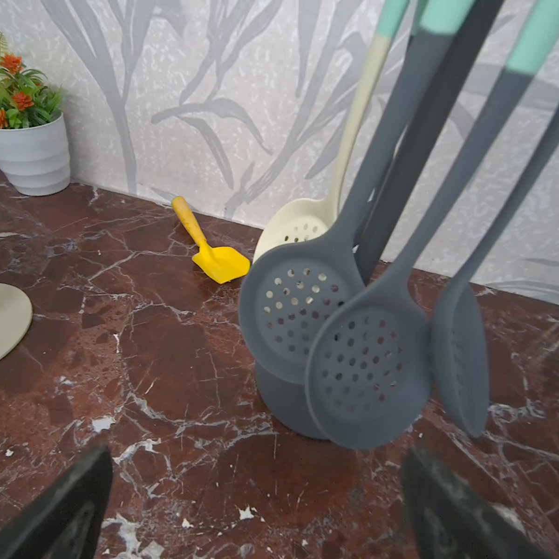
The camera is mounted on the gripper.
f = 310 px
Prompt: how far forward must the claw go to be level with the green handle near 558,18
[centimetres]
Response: 8 centimetres

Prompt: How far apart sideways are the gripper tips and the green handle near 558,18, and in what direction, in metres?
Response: Right by 0.11 metres

